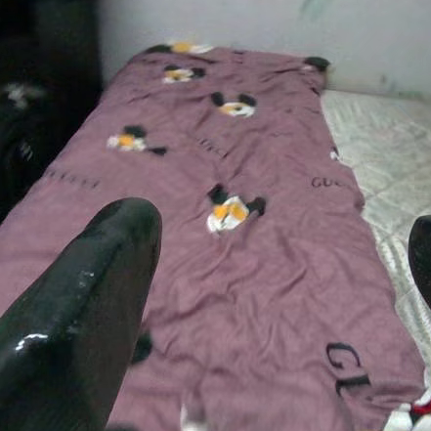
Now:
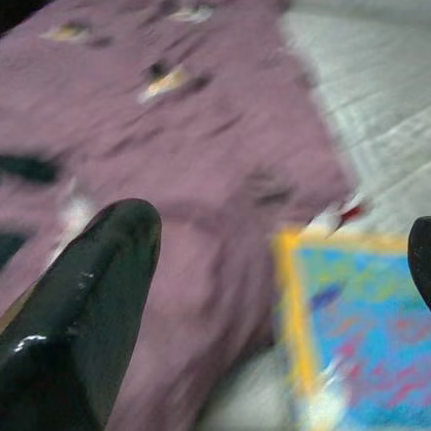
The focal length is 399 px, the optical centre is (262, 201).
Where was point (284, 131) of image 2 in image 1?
[351, 282]
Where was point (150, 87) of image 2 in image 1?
[216, 210]
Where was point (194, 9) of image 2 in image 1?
[242, 102]
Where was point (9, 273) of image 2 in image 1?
out of view
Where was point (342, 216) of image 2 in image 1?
[418, 409]
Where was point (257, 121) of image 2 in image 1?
[323, 268]
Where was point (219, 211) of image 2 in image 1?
out of view
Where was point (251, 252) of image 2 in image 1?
out of view
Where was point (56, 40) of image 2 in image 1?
[119, 148]
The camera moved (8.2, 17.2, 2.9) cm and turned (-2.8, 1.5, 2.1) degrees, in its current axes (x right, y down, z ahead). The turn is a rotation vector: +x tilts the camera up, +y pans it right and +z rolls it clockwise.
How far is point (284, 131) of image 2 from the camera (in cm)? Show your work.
In image 1: (351, 282)
Lens distortion: small
Without the rotation = (351, 282) rotated by (2.8, -1.5, -2.1) degrees = (342, 258)
Disparity in y = 258 − 131 = 127 px
Pixels from centre = 258 − 201 = 57 px
Depth = (focal length × move down − pixels from centre × move ahead) ÷ disparity = (399 × 17.2 − 57 × 2.9) ÷ 127 = (6862.8 − 165.3) ÷ 127 = 6697.5 ÷ 127 = 52.7 cm
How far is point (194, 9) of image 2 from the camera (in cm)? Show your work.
In image 1: (242, 102)
Lens distortion: small
Without the rotation = (242, 102) rotated by (2.8, -1.5, -2.1) degrees = (227, 82)
Disparity in y = 82 − 9 = 73 px
Pixels from centre = 82 − 201 = -119 px
Depth = (focal length × move down − pixels from centre × move ahead) ÷ disparity = (399 × 17.2 − (-119) × 2.9) ÷ 73 = (6862.8 − (-345.1)) ÷ 73 = 7207.9 ÷ 73 = 98.7 cm
